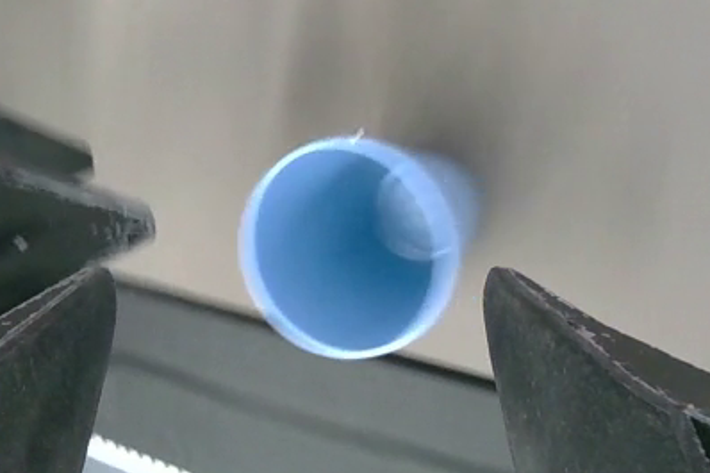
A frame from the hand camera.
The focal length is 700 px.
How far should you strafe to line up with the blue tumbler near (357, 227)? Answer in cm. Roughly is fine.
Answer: right: 3
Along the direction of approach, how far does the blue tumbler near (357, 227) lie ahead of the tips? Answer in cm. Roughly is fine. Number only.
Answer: 15
